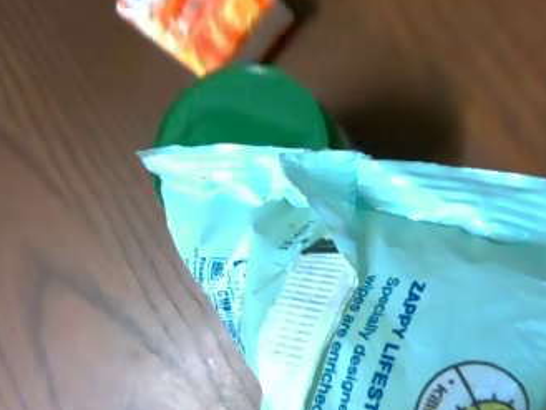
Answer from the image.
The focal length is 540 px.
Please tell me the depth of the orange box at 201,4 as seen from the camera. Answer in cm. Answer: About 26.7 centimetres.
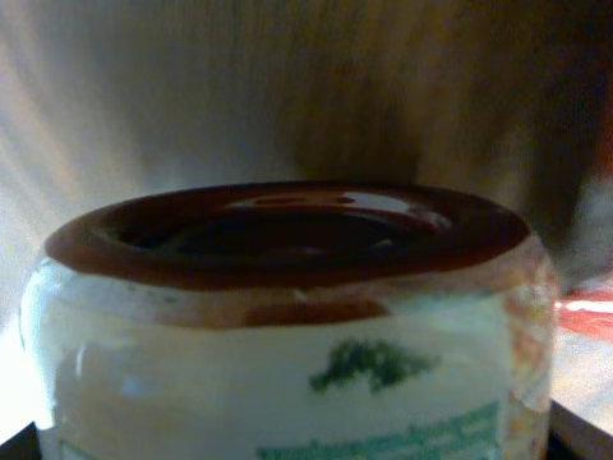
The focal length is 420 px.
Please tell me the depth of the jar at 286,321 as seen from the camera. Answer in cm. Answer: About 4.4 centimetres.
